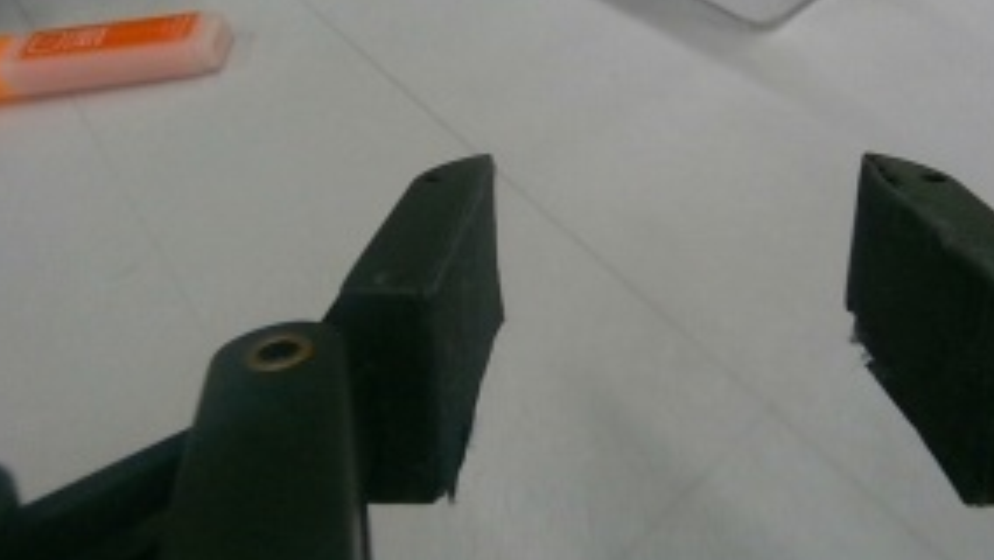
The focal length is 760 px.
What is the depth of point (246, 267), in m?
0.222
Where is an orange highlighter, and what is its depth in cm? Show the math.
Pixel: (5, 68)
Edges: (63, 30), (70, 89)
Size in the image = sqrt((70 - 63)**2 + (89 - 30)**2) = 59 px
True size ~ 2.3 cm
Distance from the camera = focal length * true size / size in the image = 760 * 2.3 / 59 = 29.6 cm
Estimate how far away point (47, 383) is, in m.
0.204
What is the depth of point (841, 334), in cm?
18.3
